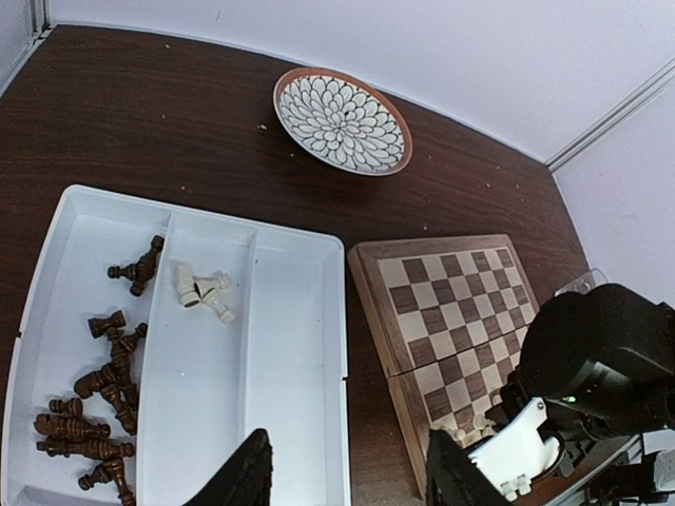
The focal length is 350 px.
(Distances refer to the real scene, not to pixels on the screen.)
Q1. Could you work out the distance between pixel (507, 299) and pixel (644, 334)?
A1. Estimated: 34.4 cm.

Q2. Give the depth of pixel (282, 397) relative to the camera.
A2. About 29.3 cm.

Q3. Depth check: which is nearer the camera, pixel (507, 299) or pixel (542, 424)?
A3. Pixel (542, 424) is the nearer one.

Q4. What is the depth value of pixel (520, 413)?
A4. That's 21.9 cm.

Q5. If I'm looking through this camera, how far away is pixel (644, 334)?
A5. Looks like 12.1 cm.

